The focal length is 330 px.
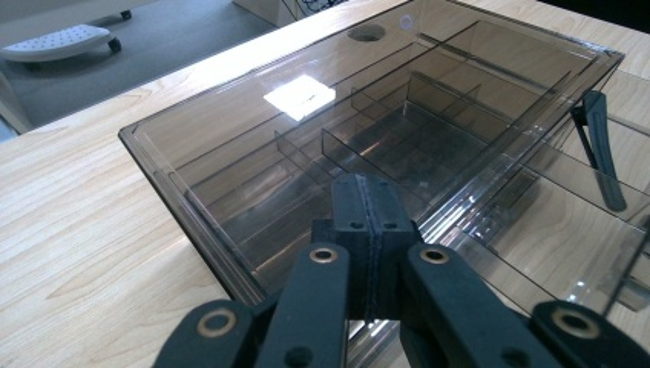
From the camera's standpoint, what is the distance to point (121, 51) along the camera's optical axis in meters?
1.483

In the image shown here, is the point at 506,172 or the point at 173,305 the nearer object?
the point at 506,172

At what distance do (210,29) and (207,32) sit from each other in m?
0.034

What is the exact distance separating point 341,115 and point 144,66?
1.465 m

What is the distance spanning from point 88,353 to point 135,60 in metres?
1.564

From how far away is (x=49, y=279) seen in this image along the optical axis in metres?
0.210

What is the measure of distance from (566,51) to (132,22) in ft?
6.518

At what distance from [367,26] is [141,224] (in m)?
0.208

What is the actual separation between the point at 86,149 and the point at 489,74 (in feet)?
1.087

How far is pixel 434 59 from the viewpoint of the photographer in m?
0.265

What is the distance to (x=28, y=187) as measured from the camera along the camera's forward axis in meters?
0.258

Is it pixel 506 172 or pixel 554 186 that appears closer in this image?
pixel 506 172

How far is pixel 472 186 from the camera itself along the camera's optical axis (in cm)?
10.7

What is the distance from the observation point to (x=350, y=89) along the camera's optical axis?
9.60 inches

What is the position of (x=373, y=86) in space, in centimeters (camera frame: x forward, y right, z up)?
(26.1, 3.7, 7.6)

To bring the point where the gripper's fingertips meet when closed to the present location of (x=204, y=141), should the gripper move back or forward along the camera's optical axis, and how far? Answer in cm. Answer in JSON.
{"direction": "forward", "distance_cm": 6.6}

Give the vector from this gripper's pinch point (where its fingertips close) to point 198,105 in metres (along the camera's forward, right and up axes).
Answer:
(0.052, -0.073, 0.047)

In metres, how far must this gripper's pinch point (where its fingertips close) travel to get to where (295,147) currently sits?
0.128

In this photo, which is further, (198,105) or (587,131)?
(587,131)

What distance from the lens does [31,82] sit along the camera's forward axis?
4.400 ft

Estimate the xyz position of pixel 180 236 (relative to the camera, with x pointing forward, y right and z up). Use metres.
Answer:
(0.229, -0.100, -0.036)

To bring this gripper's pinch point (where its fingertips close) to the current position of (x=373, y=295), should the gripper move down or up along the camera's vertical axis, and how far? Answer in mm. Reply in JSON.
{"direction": "down", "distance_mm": 20}

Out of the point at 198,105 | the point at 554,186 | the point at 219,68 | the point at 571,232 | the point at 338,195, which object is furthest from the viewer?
the point at 219,68

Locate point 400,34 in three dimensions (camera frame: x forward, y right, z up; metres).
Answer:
(0.250, 0.057, 0.113)

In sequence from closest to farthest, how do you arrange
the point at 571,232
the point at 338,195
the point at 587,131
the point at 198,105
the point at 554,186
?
the point at 338,195 < the point at 198,105 < the point at 587,131 < the point at 571,232 < the point at 554,186

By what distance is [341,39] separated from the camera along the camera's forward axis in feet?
0.693

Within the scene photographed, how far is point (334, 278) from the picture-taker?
0.064m
